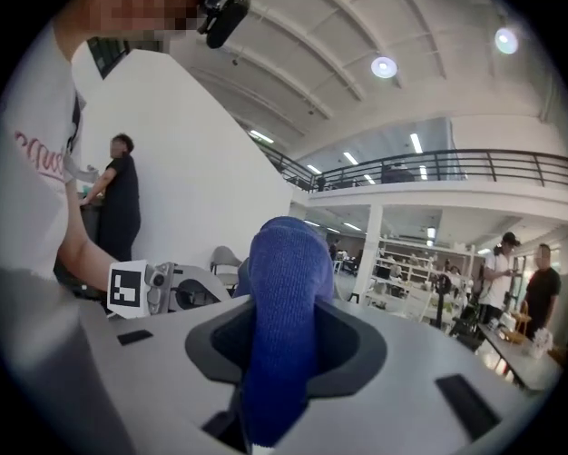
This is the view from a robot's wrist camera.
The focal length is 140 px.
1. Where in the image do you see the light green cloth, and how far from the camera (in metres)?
I can't see the light green cloth here.
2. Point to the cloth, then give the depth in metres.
(284, 331), 0.08 m
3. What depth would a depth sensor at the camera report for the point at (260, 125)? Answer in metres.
Maybe 5.99 m.
